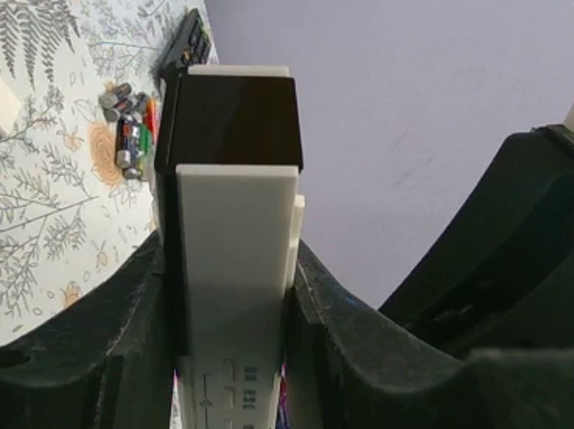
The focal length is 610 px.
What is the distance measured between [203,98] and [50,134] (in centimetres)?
28.1

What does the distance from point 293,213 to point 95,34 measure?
1.287 ft

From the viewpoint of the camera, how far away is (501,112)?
0.767 meters

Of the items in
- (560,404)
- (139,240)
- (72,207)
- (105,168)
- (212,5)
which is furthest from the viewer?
(212,5)

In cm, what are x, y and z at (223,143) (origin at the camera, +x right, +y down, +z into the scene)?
(-1.0, -1.1, 9.3)

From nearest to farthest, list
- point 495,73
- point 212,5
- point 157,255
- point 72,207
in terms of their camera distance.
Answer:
point 157,255, point 72,207, point 495,73, point 212,5

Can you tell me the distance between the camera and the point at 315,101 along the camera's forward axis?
0.805 m

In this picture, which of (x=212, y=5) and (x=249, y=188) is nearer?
(x=249, y=188)

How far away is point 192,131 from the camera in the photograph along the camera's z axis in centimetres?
9.4

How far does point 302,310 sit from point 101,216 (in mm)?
317

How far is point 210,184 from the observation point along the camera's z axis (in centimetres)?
9.0

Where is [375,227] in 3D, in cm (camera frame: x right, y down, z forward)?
(11.4, 1.6, 81.5)

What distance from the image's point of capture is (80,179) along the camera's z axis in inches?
14.72

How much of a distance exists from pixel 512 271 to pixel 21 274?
22.9 centimetres

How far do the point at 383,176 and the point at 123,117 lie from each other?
438 mm

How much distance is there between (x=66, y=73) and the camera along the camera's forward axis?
1.254 ft

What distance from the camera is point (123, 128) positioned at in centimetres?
44.1

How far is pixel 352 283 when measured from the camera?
831 millimetres

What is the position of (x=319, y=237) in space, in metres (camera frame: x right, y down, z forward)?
(0.042, 0.029, 0.830)

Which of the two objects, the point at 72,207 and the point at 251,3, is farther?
the point at 251,3

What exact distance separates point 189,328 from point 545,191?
0.108m

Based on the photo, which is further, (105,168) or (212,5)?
(212,5)

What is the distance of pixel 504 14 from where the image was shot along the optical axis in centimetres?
75.1
